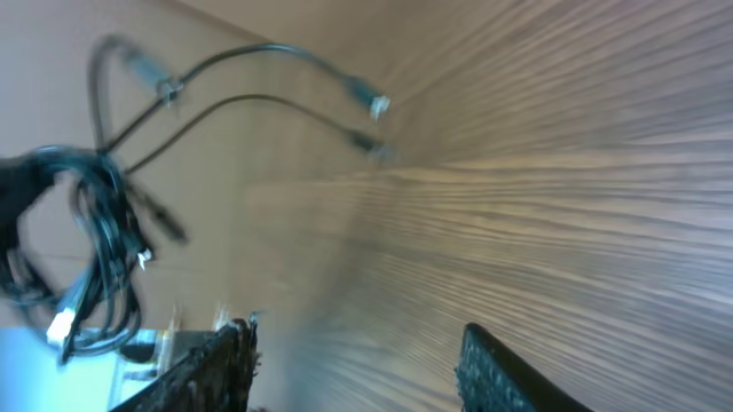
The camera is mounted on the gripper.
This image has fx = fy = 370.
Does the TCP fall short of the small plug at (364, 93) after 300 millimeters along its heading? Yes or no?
yes

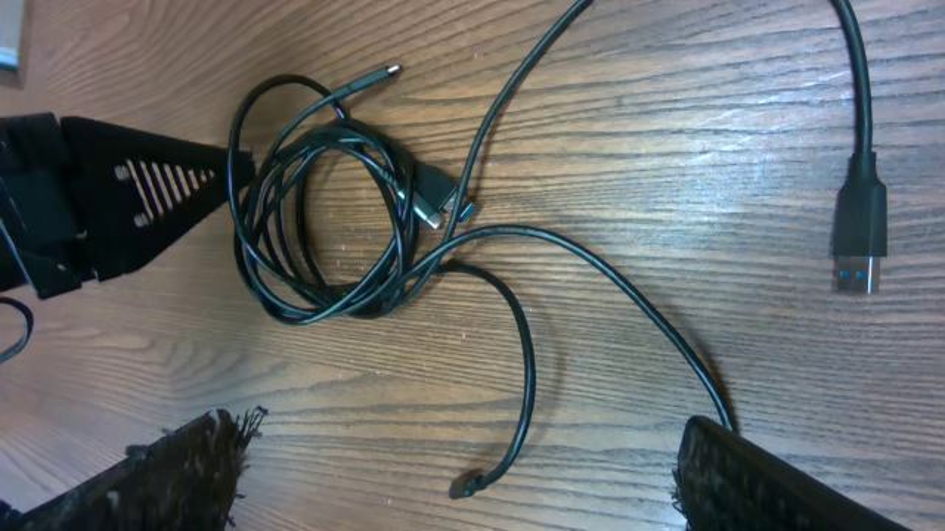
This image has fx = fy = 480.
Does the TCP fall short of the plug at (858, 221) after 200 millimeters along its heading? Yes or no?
no

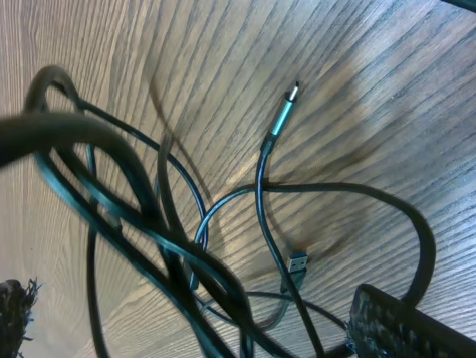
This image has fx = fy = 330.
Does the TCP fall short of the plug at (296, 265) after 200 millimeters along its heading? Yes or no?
no

